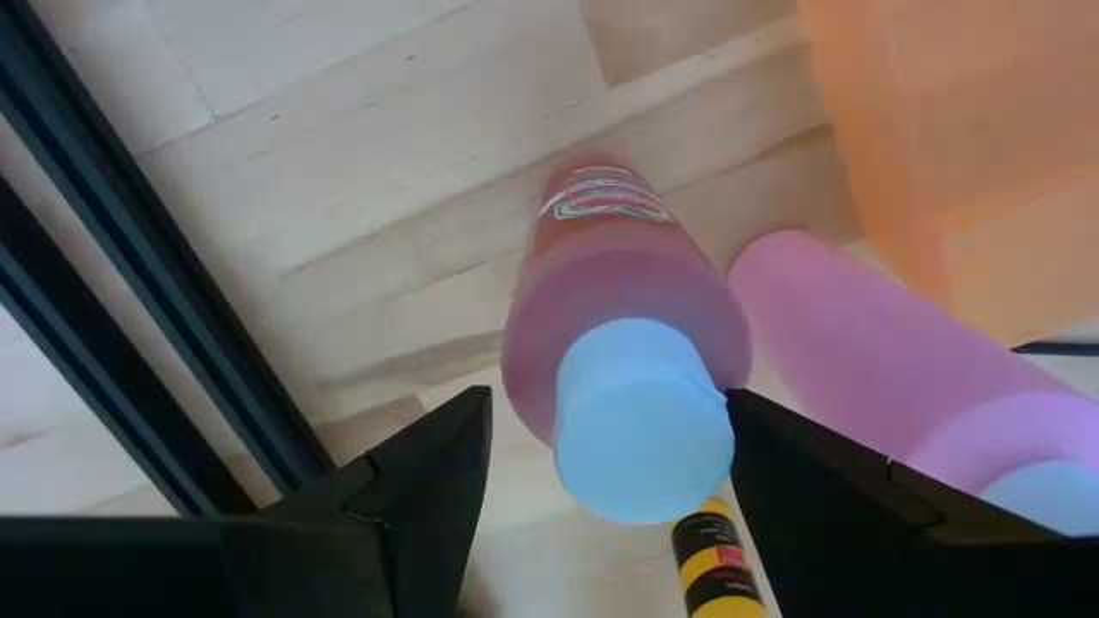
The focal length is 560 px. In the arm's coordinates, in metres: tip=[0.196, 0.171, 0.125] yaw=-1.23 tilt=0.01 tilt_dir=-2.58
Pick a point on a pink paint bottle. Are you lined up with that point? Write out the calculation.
Pink paint bottle: pixel (627, 351)
Where the gripper would land: (606, 411)
Error right in the image ≈ 0.003 m
Error up in the image ≈ 0.015 m
Image right, in the arm's axes = (cos(yaw), sin(yaw)) = (cos(-1.23), sin(-1.23)) = (0.334, -0.942)
Image up, in the arm's axes = (-sin(yaw), cos(yaw)) = (0.942, 0.334)
Move = error right × image right + error up × image up = 0.003 × (0.334, -0.942) + 0.015 × (0.942, 0.334) = (0.015, 0.002) m
New position = tip + move = (0.196, 0.171) + (0.015, 0.002) = (0.211, 0.173) m
Length of the move = √(0.015² + 0.002²) = 0.015 m
Lined up (within 0.02 m)? 0.015 < 0.02, so yes
